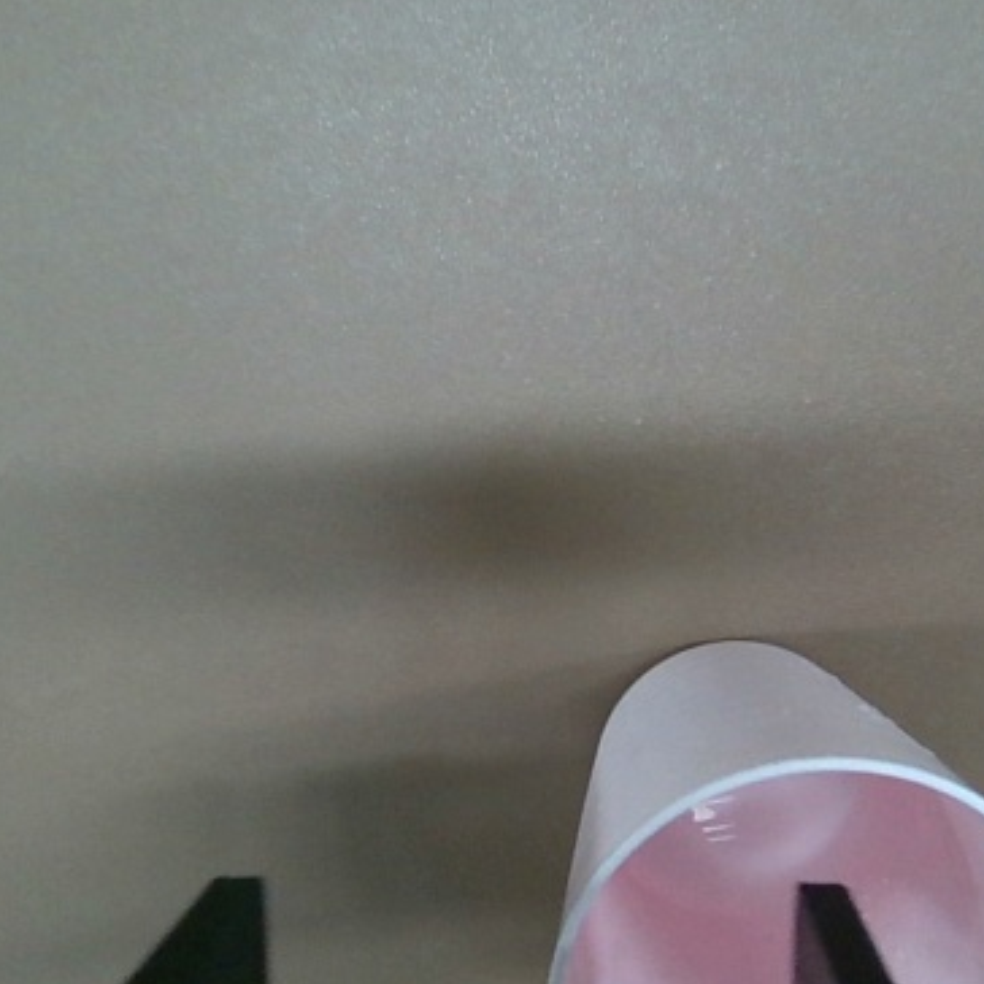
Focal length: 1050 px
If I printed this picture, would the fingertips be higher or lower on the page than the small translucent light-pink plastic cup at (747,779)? In the picture, the fingertips appear lower than the small translucent light-pink plastic cup at (747,779).
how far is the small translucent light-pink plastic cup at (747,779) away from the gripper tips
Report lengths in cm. 4.7 cm away.
